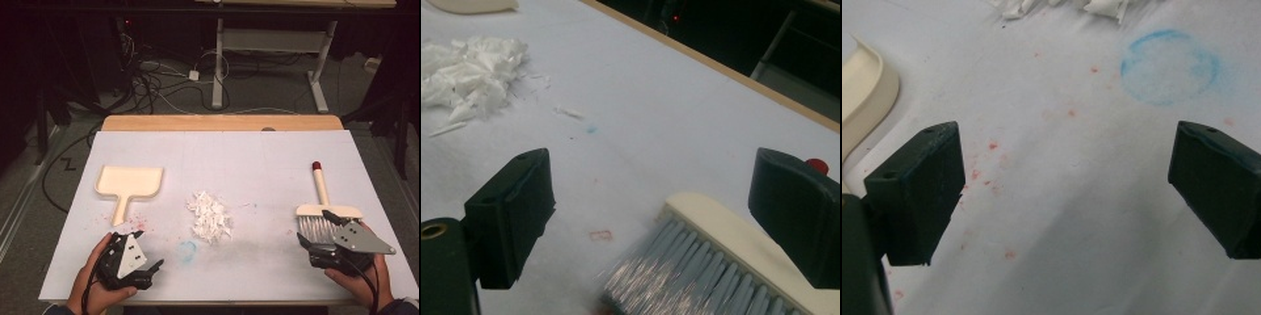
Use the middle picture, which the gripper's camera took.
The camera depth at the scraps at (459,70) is 25.0cm.
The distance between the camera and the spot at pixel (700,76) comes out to 40.4cm.
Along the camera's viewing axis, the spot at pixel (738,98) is 38.5cm out.
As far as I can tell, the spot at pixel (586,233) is 18.0cm from the camera.
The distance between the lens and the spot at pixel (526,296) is 14.5cm.
